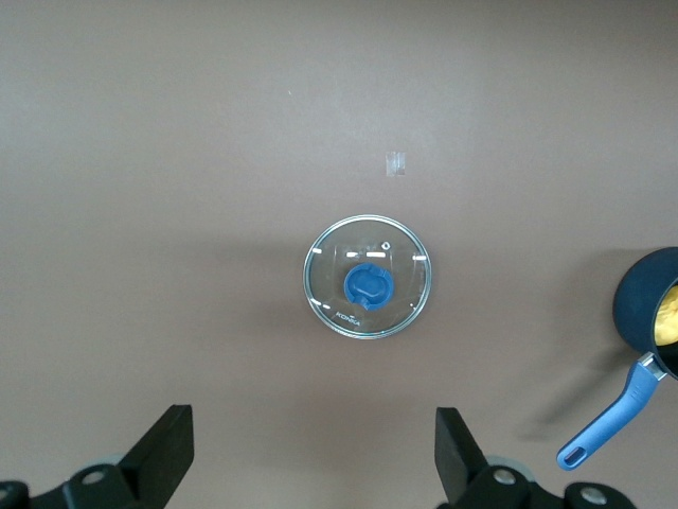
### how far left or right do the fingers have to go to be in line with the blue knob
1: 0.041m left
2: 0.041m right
2

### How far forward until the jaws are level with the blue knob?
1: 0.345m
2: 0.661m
1

